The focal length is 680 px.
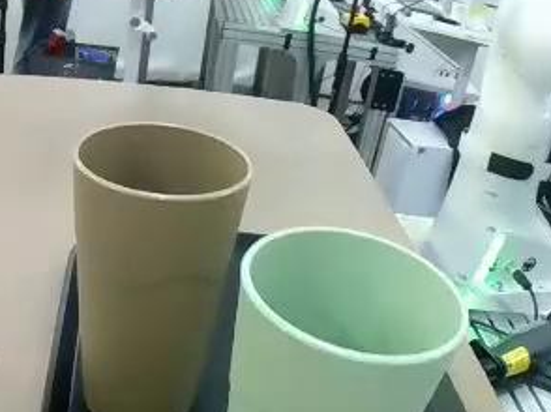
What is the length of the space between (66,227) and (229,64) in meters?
1.522

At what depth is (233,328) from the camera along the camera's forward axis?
1.525ft

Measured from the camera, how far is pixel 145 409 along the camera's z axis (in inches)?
13.80

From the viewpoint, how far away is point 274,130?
83.2 cm

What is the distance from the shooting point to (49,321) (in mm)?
441

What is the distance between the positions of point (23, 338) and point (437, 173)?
173.2 cm

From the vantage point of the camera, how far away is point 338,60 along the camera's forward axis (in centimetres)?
195.9

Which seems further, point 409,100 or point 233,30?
point 409,100

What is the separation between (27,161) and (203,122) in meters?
0.240

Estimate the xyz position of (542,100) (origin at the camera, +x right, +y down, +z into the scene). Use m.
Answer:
(0.308, -0.130, 0.750)

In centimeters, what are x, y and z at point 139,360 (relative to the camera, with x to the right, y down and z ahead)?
(-6.8, 7.6, 32.8)

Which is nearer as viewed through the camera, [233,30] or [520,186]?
[520,186]

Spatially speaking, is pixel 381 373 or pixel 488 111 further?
pixel 488 111

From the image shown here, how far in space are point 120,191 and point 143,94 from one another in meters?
0.629

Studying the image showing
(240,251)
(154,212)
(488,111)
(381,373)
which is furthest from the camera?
(488,111)

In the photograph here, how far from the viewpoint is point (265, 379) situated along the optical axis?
233 mm

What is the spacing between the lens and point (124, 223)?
0.939ft

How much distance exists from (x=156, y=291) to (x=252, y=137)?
19.94 inches

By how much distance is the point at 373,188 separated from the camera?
723mm

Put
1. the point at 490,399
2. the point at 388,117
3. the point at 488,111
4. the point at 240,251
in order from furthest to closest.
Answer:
the point at 388,117 > the point at 488,111 > the point at 240,251 > the point at 490,399

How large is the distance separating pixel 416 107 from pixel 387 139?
0.283 meters

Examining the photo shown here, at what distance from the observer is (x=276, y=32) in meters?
1.850

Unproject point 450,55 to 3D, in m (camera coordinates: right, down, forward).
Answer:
(0.612, -0.543, 2.323)
